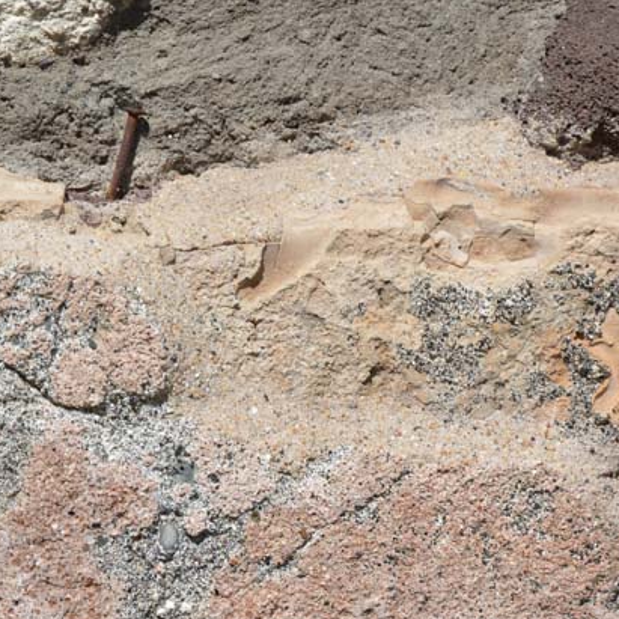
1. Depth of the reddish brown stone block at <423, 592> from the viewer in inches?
roughly 43 inches
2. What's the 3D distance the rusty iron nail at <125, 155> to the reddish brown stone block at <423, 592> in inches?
roughly 12 inches
